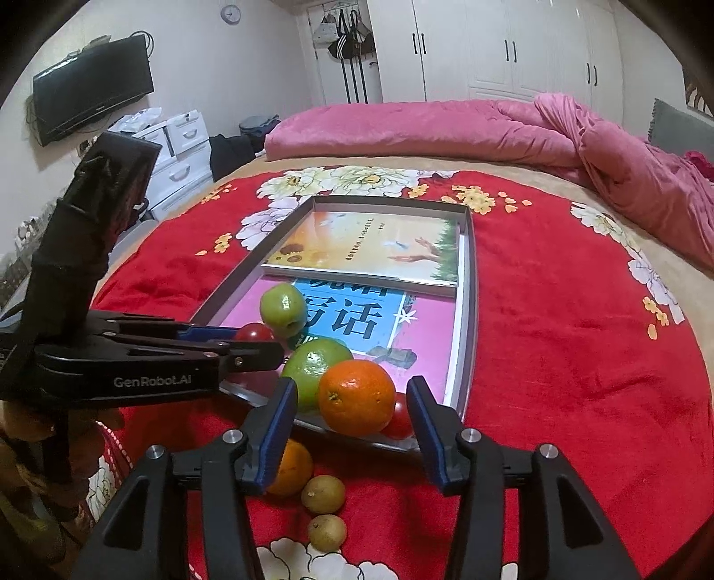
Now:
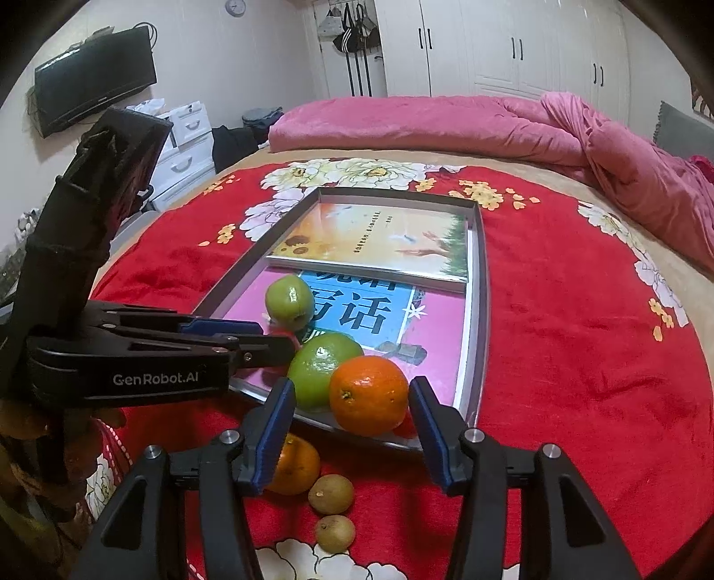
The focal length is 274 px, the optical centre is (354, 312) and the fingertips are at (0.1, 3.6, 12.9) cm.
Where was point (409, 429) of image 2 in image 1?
[397, 430]
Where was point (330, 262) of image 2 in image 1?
[323, 269]
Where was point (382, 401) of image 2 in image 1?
[368, 402]
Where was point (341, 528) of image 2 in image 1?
[332, 527]
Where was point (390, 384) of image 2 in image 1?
[376, 386]
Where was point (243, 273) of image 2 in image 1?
[239, 282]
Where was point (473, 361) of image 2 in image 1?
[462, 364]
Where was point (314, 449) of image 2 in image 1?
[305, 450]
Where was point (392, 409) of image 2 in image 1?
[378, 410]
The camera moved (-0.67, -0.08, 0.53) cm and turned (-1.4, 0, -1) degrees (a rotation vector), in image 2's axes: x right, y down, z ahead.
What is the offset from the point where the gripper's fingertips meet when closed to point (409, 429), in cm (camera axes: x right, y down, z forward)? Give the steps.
In image 1: (397, 430)
Lens distortion: too large to triangulate
Estimated depth ~ 13.7 cm
Right of the camera ~ 3.0 cm
Down from the camera ~ 6.4 cm
Offset = (right, down, depth) - fingertips = (3.0, 6.4, 13.7) - (0.1, 3.6, 12.9) = (2.9, 2.8, 0.8) cm
Between the fingers? no
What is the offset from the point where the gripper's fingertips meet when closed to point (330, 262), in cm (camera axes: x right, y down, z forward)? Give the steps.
In image 1: (323, 269)
Lens distortion: small
Corrected for the turn = (323, 269) rotated by (1.4, 0, 1) degrees = (324, 262)
Parallax in x = 324 - 330 = -6 px, too small to triangulate
Estimated depth ~ 26.1 cm
Right of the camera = (x - centre x) * depth / focal length = (330 - 354) * 26.1 / 274 = -2.3 cm
Down from the camera = (y - centre y) * depth / focal length = (262 - 312) * 26.1 / 274 = -4.8 cm
Offset = (right, down, depth) - fingertips = (-2.3, -4.8, 26.1) - (0.1, 3.6, 12.9) = (-2.4, -8.4, 13.2) cm
Between the fingers? no
